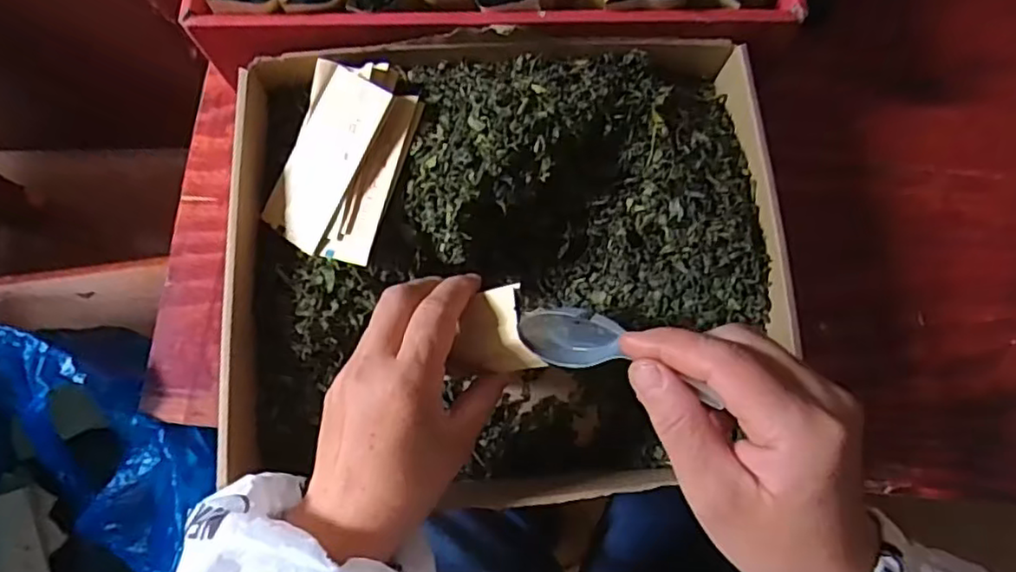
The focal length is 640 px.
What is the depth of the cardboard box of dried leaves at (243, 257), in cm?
40.9
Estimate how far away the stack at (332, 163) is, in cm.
39.6
